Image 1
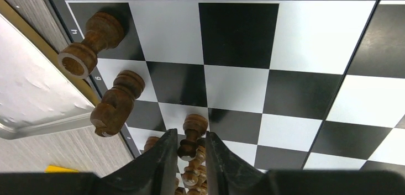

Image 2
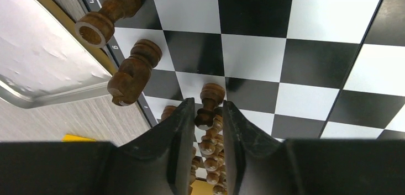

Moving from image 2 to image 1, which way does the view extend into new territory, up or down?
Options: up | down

up

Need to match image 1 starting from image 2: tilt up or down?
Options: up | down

up

